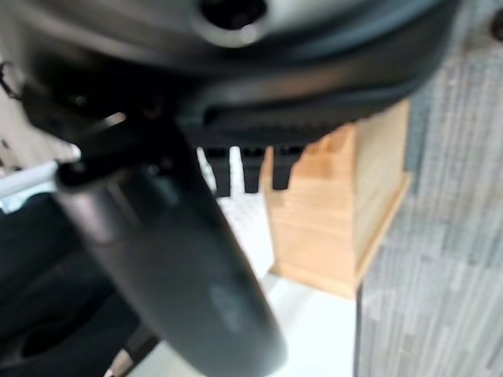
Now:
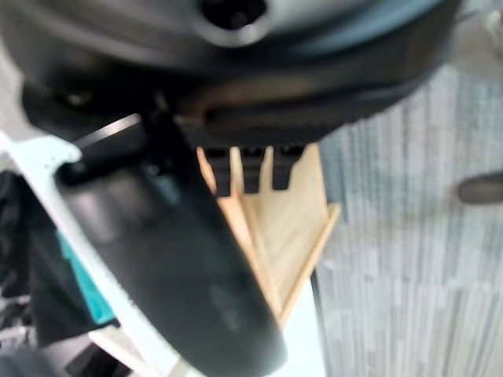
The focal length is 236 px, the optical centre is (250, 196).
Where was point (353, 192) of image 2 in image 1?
[433, 160]
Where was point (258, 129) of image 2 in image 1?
on the gripper
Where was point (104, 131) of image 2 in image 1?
moved
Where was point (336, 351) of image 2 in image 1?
[369, 328]
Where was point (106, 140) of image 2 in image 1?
moved
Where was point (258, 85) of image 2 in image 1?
on the gripper
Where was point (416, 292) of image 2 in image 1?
[482, 278]
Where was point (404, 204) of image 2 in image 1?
[494, 178]
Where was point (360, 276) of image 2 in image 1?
[416, 256]
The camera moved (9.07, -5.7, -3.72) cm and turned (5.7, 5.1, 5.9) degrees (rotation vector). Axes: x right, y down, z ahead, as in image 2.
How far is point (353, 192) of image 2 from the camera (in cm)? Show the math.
Match in image 1: (433, 160)
Lens distortion: small
With the camera's turn undone = (433, 160) rotated by (-5.7, -5.1, -5.9) degrees = (396, 169)
Shift in x = 396 - 353 = 43 px
Pixels from centre = 396 - 250 = 146 px
Depth = (focal length · move right - pixels from centre · move ahead) / shift = (236 · 9.07 - 146 · (-3.72)) / 43 = (2140.52 - (-543.12)) / 43 = 2683.64 / 43 = 62.4 cm
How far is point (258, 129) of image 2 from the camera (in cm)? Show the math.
Match in image 1: it moves with the camera, so can't triangulate
Estimated depth ≈ 7.0 cm
